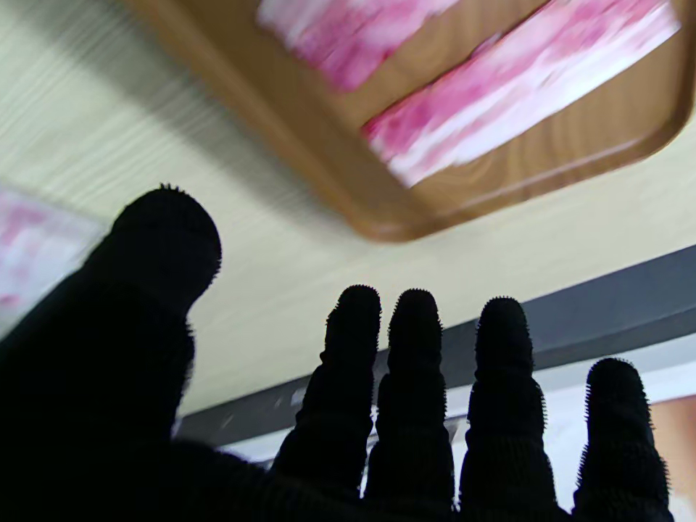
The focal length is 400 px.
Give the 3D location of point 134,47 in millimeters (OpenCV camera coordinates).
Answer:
(-97, -98, 188)

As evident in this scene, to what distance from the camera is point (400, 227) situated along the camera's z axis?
30.0 centimetres

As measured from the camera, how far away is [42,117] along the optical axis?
0.22 metres

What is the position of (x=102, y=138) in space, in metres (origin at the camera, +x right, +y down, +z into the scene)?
(-0.136, -0.068, 0.229)

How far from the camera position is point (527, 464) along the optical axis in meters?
0.10

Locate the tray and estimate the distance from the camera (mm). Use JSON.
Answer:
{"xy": [555, 171], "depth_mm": 256}

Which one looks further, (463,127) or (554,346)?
(554,346)

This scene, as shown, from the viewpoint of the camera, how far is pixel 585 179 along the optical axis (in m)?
0.26

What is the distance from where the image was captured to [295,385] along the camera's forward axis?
569 millimetres

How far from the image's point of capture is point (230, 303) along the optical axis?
1.280 feet

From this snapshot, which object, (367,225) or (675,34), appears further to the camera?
(367,225)

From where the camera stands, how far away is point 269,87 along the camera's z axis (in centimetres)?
20.5

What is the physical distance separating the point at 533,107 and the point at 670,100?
0.265ft

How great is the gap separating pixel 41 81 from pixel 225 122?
0.08 m

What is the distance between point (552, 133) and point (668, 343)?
25.6cm

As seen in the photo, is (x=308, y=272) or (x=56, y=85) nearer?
(x=56, y=85)

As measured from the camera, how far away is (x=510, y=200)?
0.28 meters
